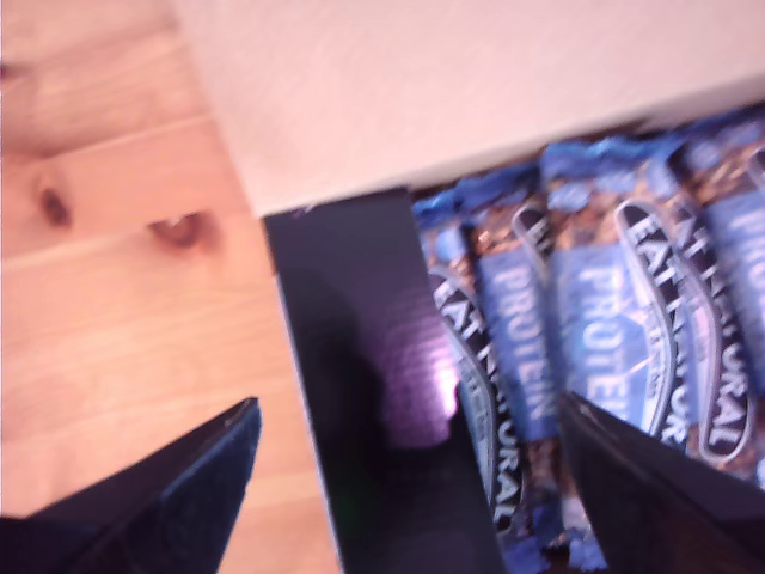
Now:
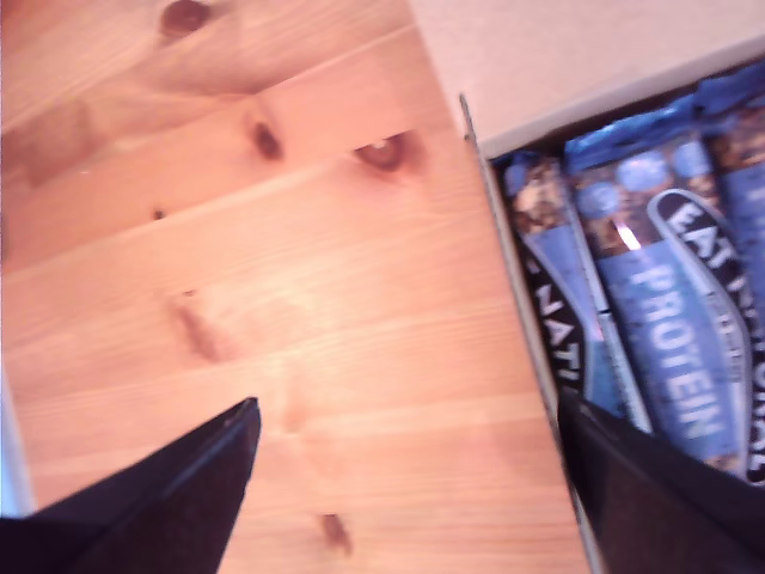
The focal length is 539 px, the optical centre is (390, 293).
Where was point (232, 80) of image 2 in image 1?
[23, 142]
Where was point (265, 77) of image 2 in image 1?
[59, 143]
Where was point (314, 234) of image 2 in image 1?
[98, 307]
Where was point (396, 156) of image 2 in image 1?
[190, 233]
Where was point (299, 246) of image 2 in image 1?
[80, 318]
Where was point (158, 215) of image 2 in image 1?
out of view
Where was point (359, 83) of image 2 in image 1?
[157, 160]
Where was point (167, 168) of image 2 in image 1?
out of view
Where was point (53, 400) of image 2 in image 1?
out of view
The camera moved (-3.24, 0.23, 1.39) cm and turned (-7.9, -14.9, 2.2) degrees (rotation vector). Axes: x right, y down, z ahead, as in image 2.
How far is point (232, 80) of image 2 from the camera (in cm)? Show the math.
In image 1: (23, 142)
Lens distortion: small
With the camera's turn undone = (23, 142) rotated by (7.9, 14.9, -2.2) degrees = (184, 94)
Shift in x = 184 - 232 = -48 px
Pixels from centre = 184 - 390 = -206 px
Depth = (focal length * move right - pixels from centre * move ahead) / shift = (539 * (-3.24) - (-206) * 1.39) / (-48) = (-1746.36 - (-286.34)) / (-48) = -1460.02 / (-48) = 30.4 cm
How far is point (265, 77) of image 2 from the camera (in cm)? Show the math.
In image 1: (59, 143)
Lens distortion: small
With the camera's turn undone = (59, 143) rotated by (7.9, 14.9, -2.2) degrees = (213, 91)
Shift in x = 213 - 265 = -52 px
Pixels from centre = 213 - 390 = -177 px
Depth = (focal length * move right - pixels from centre * move ahead) / shift = (539 * (-3.24) - (-177) * 1.39) / (-52) = (-1746.36 - (-246.03)) / (-52) = -1500.33 / (-52) = 28.9 cm
